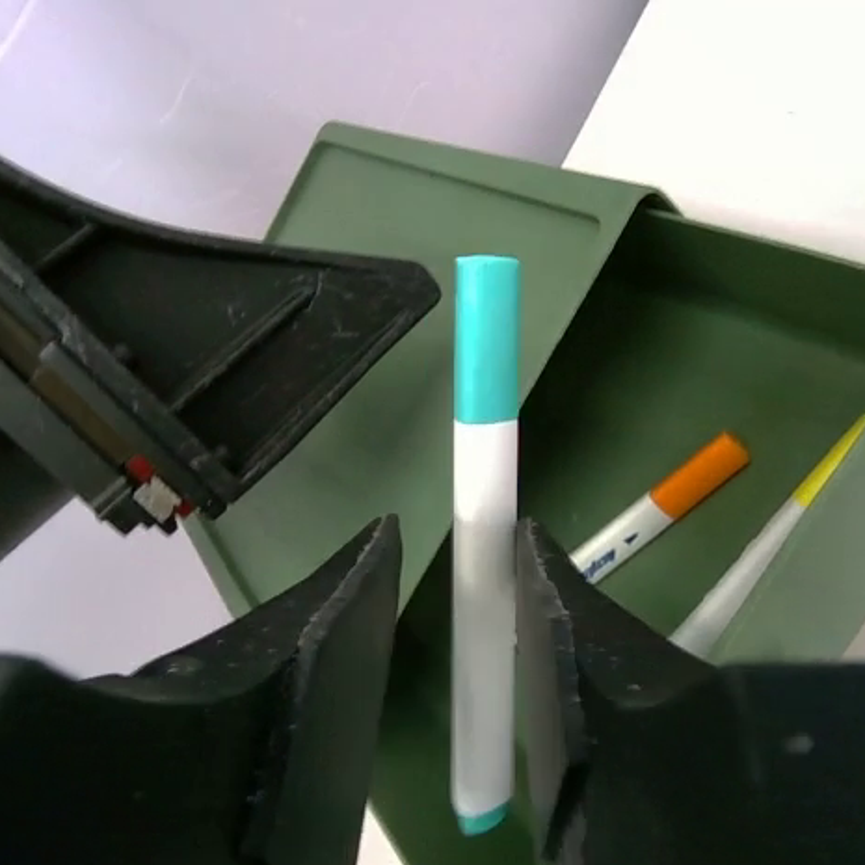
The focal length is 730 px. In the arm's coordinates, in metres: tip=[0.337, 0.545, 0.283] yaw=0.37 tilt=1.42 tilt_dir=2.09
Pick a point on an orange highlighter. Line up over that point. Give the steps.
Orange highlighter: pixel (707, 469)
Spot straight below the gripper: (457, 538)
Error right in the picture ≈ 0.014 m
Error up in the picture ≈ 0.045 m
Picture right, in the arm's axes = (cos(yaw), sin(yaw)) = (cos(0.37), sin(0.37)) = (0.932, 0.362)
Picture up, in the arm's axes = (-sin(yaw), cos(yaw)) = (-0.362, 0.932)
Move = error right × picture right + error up × picture up = 0.014 × (0.932, 0.362) + 0.045 × (-0.362, 0.932) = (-0.003, 0.047) m
Target = tip + move = (0.337, 0.545) + (-0.003, 0.047) = (0.334, 0.592) m
Length of the move = √((-0.003)² + 0.047²) = 0.047 m
Already lined up (within 0.02 m)? 0.047 ≥ 0.02, so no
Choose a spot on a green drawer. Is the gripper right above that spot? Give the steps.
Green drawer: pixel (676, 330)
Spot straight below the gripper: (457, 538)
Error right in the picture ≈ 0.010 m
Error up in the picture ≈ 0.100 m
Picture right, in the arm's axes = (cos(yaw), sin(yaw)) = (cos(0.37), sin(0.37)) = (0.932, 0.362)
Picture up, in the arm's axes = (-sin(yaw), cos(yaw)) = (-0.362, 0.932)
Move = error right × picture right + error up × picture up = 0.010 × (0.932, 0.362) + 0.100 × (-0.362, 0.932) = (-0.027, 0.097) m
Target = tip + move = (0.337, 0.545) + (-0.027, 0.097) = (0.310, 0.642) m
Length of the move = √((-0.027)² + 0.097²) = 0.101 m
Lined up (within 0.02 m)? 0.101 ≥ 0.02, so no
